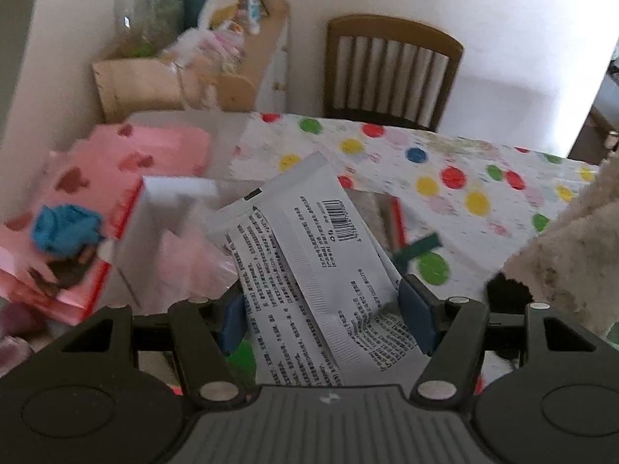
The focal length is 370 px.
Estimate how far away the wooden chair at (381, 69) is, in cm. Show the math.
Actual size ≈ 43.4 cm
Edges: (324, 62), (454, 80)
Apparent size = √((454 − 324)² + (80 − 62)²) = 131 px
Distance from the camera = focal length × actual size / apparent size = 370 × 43.4 / 131 = 122.6 cm
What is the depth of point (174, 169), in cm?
51.8
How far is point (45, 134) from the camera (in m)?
0.501
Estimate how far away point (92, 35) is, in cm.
59.2
